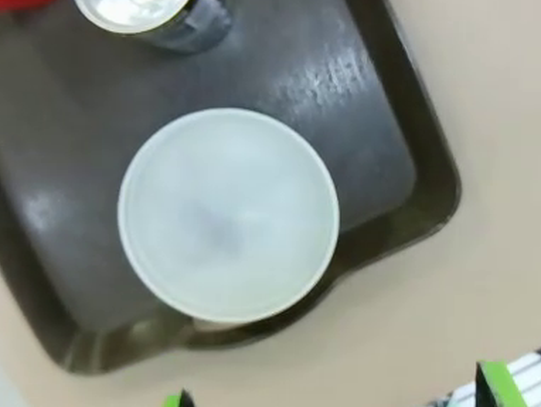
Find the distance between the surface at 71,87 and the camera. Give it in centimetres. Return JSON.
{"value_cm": 29.4}
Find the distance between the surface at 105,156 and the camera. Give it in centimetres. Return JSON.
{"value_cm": 30.4}
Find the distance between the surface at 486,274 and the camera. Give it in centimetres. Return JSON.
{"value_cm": 34.0}
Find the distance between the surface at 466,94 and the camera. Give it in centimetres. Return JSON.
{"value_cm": 31.2}
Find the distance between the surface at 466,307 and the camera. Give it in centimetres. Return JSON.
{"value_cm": 34.3}
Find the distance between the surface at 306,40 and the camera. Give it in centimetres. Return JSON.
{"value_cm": 29.2}
